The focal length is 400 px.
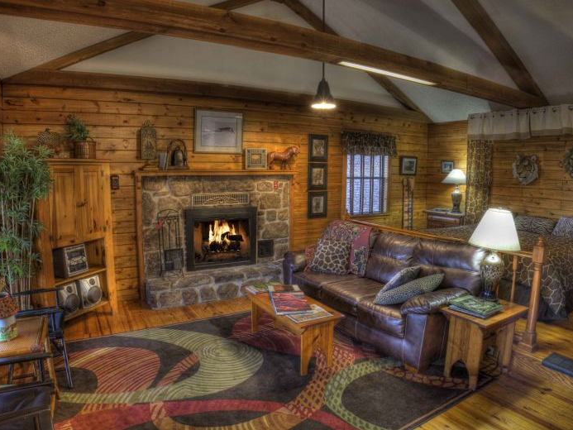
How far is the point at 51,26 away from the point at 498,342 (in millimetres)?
4301

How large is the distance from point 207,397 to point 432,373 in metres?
1.69

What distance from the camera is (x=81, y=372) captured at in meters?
3.11

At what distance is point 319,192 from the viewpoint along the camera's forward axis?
6017 mm

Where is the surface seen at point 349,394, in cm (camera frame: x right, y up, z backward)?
(44, -126, -278)

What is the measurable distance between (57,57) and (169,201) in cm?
181

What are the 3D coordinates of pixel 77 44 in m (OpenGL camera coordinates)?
(-2.00, 1.64, -3.87)

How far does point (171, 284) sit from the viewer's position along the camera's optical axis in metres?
4.56

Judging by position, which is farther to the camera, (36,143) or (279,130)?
(279,130)

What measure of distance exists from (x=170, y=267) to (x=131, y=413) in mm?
2353

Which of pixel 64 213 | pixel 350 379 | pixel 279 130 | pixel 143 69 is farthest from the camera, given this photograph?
pixel 279 130

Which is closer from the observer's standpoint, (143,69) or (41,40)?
(41,40)

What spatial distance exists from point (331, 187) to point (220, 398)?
13.1 feet

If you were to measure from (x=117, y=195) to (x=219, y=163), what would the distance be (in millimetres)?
1263

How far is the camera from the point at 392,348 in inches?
122

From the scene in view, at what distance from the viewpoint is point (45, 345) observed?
2626 millimetres

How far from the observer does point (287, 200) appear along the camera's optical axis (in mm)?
5558

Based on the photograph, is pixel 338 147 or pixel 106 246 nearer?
pixel 106 246

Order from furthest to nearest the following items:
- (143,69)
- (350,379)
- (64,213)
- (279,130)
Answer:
(279,130) → (143,69) → (64,213) → (350,379)

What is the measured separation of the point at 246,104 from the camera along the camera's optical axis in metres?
5.22

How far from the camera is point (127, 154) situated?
456 cm

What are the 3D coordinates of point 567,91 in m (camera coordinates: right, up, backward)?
(3.62, 1.59, -4.97)

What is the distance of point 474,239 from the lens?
298cm
